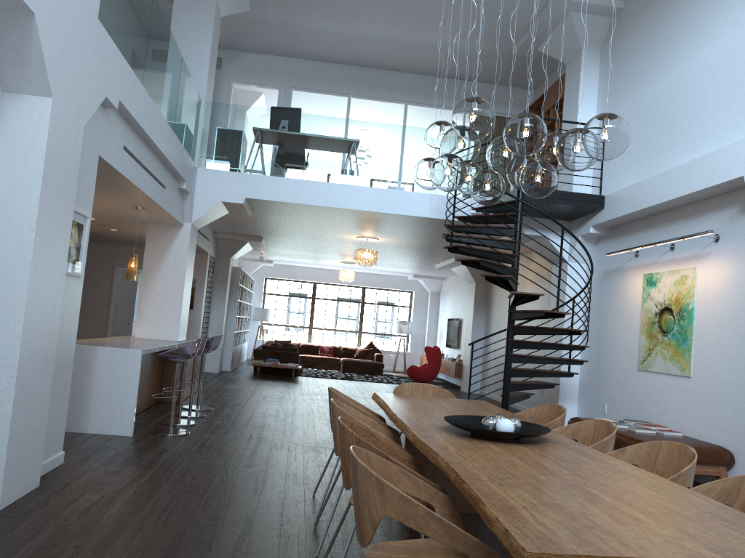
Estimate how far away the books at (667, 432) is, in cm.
679.8
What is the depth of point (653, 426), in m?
7.106
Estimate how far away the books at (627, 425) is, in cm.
705.1
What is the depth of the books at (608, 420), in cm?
736.3
